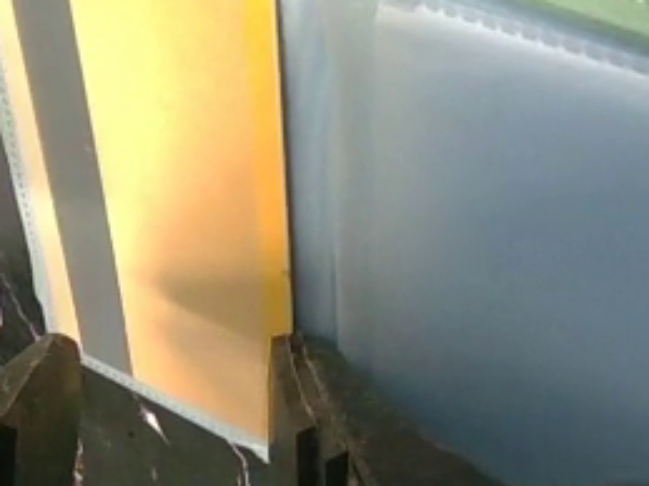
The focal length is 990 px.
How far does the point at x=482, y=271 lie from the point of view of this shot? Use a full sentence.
The z-distance from the camera to the point at x=482, y=271 is 4.4in.
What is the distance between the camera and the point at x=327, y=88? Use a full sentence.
The camera sees the point at x=327, y=88 at a depth of 4.6in.
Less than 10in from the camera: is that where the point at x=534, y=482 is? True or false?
true
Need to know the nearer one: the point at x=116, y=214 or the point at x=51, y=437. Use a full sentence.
Out of the point at x=116, y=214 and the point at x=51, y=437, closest to the camera is the point at x=51, y=437.
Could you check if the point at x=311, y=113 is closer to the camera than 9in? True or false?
true
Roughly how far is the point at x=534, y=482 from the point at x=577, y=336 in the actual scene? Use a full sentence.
The point at x=534, y=482 and the point at x=577, y=336 sit about 1.0in from each other.
